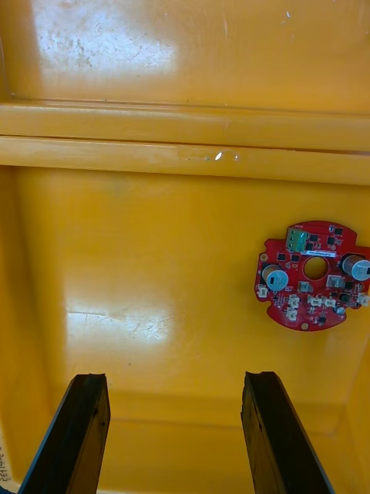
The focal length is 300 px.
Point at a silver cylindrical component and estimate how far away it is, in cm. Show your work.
Pixel: (275, 279)
Edges: (264, 268), (284, 287)
Size in the image = √((284 − 264)² + (287 − 268)²) = 28 px
Real size ≈ 2.0 cm
Depth = focal length × real size ÷ size in the image = 300 × 2.0 ÷ 28 = 21.4 cm
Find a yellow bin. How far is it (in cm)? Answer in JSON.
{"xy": [139, 186], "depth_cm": 22.9}
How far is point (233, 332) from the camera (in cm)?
27.4
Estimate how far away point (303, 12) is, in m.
0.185
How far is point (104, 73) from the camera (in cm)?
20.2
